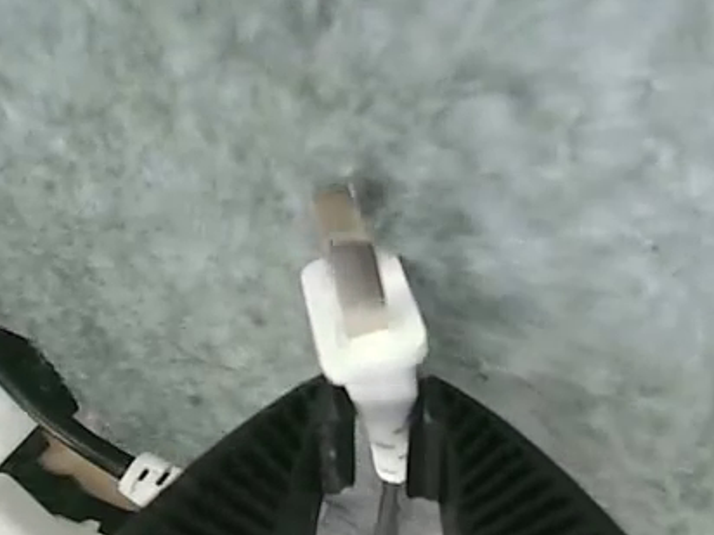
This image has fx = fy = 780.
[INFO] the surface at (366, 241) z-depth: 0.107 metres.
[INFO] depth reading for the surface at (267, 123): 0.114 metres.
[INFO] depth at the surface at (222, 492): 0.100 metres.
